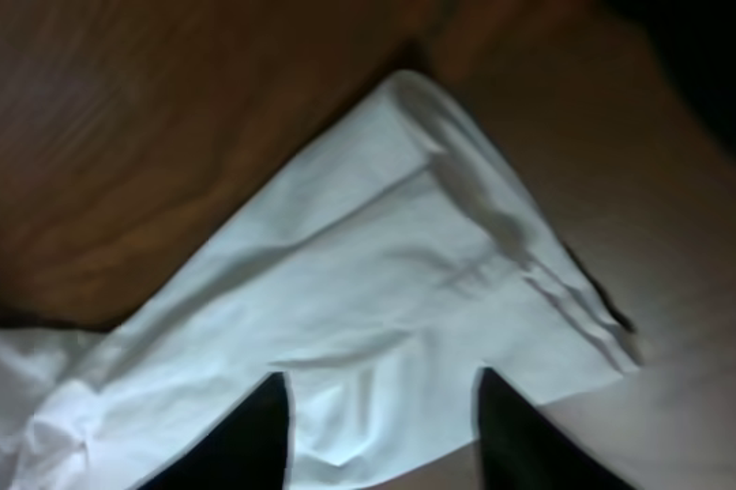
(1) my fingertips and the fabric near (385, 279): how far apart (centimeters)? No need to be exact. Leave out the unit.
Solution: 12
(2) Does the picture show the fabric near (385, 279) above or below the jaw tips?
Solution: above
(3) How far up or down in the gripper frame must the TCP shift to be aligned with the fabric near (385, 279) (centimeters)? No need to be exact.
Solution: 3 down
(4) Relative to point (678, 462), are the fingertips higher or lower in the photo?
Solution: higher
